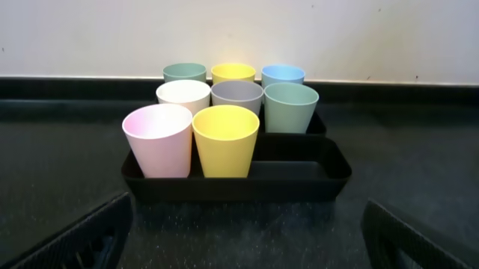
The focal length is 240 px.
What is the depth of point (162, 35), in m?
0.436
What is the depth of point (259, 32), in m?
0.436
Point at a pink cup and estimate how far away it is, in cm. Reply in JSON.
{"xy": [157, 124], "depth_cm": 29.1}
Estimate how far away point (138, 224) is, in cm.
25.8
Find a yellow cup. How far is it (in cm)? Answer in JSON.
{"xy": [225, 123], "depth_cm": 30.2}
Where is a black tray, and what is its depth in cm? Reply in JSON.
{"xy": [300, 169], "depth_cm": 33.8}
